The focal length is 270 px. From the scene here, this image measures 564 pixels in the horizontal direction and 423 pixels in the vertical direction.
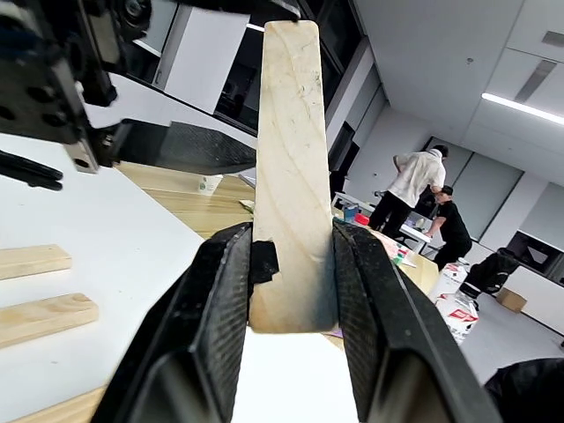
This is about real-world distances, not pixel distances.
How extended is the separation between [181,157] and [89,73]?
0.181 ft

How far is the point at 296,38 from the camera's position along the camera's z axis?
11.7 cm

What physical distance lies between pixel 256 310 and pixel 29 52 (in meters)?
0.102

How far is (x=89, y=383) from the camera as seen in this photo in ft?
0.832

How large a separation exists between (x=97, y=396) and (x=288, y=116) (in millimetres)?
276

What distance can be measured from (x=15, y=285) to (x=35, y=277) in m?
0.024

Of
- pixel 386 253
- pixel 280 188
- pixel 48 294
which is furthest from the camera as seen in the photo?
pixel 48 294

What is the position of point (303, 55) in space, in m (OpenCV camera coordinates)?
(0.007, -0.070, 0.114)

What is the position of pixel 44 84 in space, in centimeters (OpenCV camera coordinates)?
(-7.6, -4.2, 8.3)

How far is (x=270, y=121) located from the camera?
0.108 metres

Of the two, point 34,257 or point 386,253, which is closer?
point 386,253

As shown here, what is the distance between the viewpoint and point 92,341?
294mm

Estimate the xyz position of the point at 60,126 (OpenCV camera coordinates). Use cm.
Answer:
(-7.9, -3.3, 9.3)

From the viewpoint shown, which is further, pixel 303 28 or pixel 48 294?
pixel 48 294

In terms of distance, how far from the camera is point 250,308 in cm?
8.3

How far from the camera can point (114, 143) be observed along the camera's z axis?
0.124m

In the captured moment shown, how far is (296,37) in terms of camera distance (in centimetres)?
11.7

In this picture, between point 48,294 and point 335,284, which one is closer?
point 335,284

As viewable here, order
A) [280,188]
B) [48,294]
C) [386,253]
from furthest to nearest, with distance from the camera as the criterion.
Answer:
[48,294] → [280,188] → [386,253]

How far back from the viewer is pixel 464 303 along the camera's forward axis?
47.6cm

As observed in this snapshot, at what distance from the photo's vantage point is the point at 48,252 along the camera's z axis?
37.5 centimetres

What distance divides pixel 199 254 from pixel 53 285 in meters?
0.388

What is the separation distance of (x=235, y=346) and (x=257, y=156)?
0.067 m
